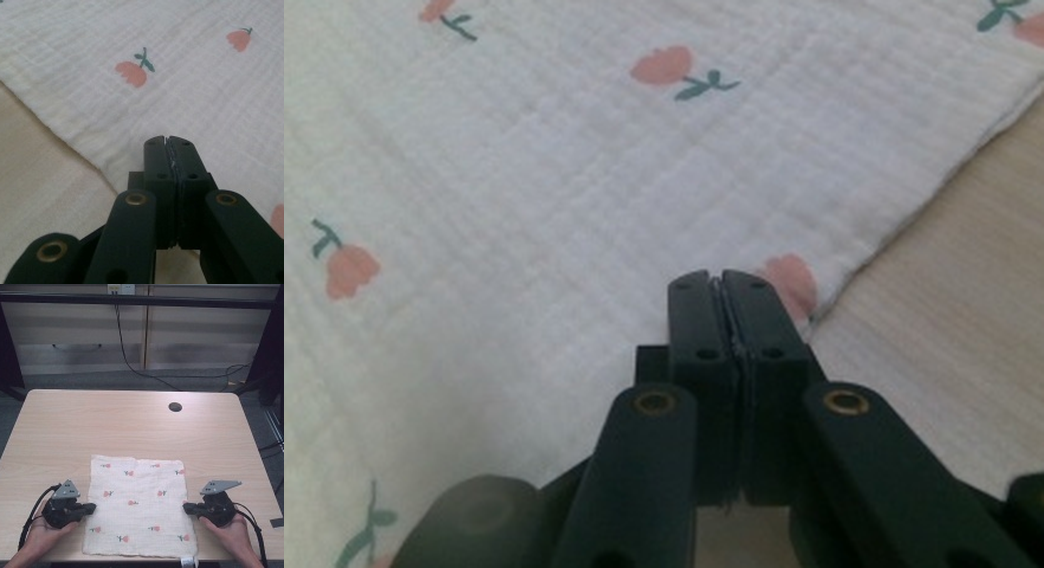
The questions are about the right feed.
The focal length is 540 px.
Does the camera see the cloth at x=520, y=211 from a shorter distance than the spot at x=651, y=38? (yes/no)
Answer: Yes.
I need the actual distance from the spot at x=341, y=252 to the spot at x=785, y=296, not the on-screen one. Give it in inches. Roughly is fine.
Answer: Roughly 4 inches.
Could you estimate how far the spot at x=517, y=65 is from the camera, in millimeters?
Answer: Roughly 162 millimeters.
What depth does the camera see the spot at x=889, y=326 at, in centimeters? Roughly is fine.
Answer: Roughly 11 centimeters.
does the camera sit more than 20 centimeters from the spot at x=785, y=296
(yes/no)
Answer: No.
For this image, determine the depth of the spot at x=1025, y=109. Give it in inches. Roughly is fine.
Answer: Roughly 5 inches.
